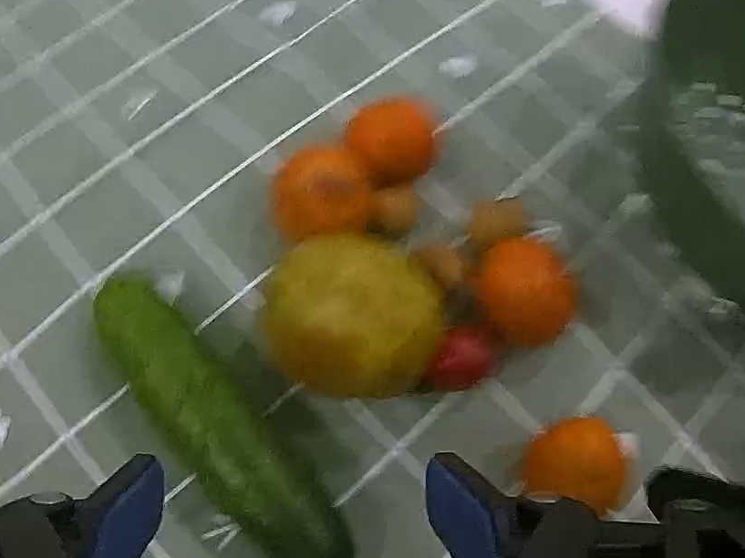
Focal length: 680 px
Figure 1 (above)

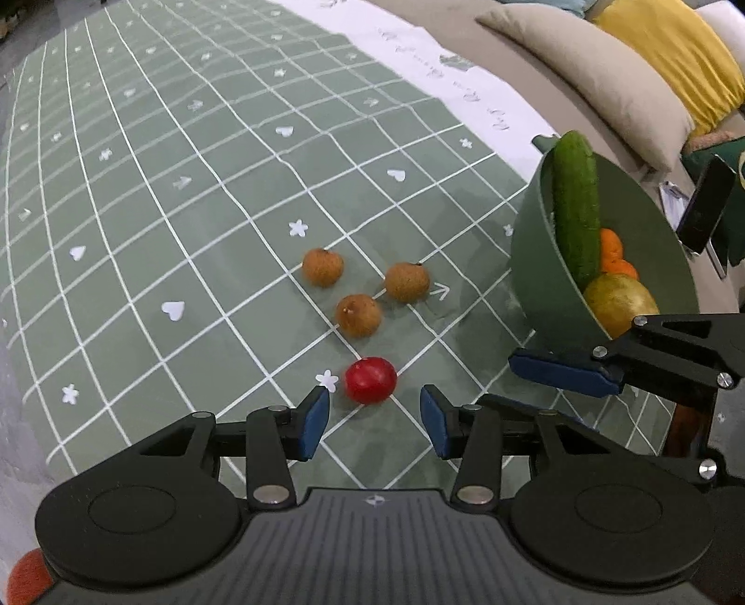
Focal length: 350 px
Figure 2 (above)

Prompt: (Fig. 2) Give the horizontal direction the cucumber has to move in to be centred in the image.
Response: Left.

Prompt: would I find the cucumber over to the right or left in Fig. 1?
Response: Left.

